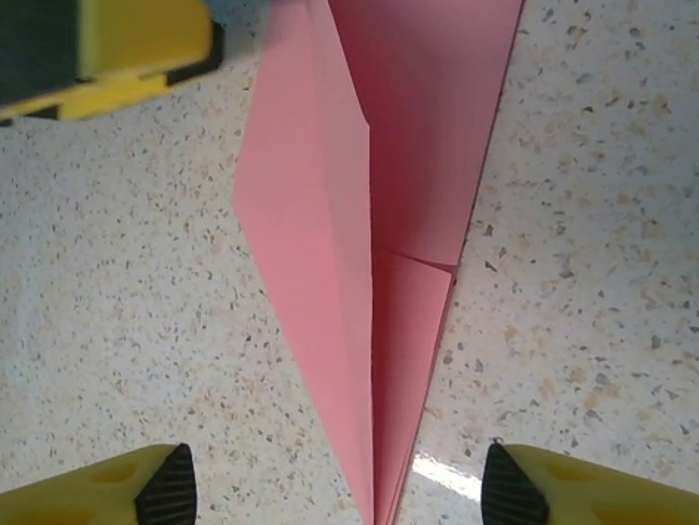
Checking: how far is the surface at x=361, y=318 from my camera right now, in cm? About 19.0 centimetres.
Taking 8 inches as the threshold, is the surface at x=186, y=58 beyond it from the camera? No.
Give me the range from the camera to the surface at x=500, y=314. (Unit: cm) About 16.4 centimetres.
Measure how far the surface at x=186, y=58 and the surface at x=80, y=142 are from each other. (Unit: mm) About 166 millimetres.
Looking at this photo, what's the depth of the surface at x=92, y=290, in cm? About 28.9 centimetres.
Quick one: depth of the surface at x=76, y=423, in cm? About 30.0 centimetres.
